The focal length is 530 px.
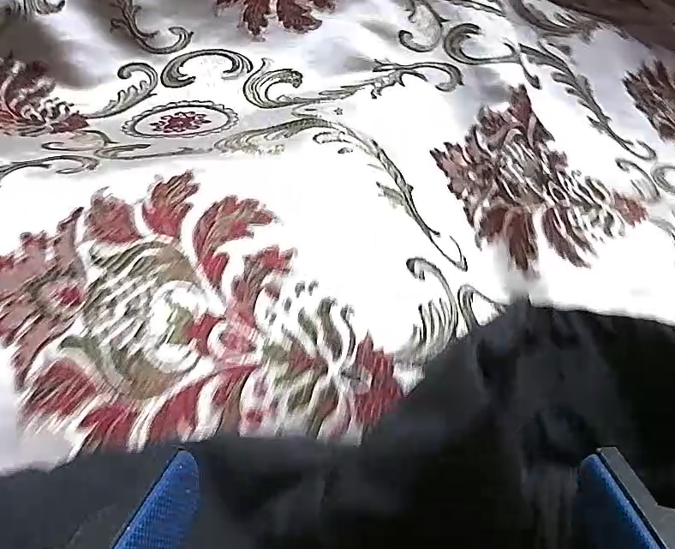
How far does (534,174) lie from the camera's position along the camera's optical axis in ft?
1.133

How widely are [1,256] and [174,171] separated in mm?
95

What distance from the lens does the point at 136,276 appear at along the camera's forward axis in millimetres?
214

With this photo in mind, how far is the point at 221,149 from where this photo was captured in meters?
0.283

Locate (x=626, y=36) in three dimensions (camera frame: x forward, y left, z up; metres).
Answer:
(0.500, -0.325, 0.283)

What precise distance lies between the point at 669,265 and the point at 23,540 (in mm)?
378

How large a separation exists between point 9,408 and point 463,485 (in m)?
0.171

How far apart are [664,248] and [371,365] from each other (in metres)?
0.243

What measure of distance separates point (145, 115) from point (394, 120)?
7.11 inches

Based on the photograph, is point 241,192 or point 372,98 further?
point 372,98

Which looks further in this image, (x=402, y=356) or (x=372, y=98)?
(x=372, y=98)

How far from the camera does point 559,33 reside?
44.8 cm

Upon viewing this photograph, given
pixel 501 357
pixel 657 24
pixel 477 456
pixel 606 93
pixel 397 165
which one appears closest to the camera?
pixel 477 456

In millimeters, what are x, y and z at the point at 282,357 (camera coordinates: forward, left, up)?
(216, 23, -34)

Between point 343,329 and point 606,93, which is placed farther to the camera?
point 606,93

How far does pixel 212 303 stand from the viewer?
0.717ft

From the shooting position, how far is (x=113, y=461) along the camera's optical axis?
150mm

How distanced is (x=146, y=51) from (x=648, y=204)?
0.431 meters

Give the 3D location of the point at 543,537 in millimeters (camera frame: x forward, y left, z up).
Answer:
(181, -81, -105)

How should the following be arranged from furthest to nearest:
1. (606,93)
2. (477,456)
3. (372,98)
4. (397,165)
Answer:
(606,93) > (372,98) > (397,165) > (477,456)

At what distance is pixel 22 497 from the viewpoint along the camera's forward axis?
13.1cm

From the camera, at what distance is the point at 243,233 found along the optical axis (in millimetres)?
241

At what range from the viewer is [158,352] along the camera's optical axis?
202 millimetres
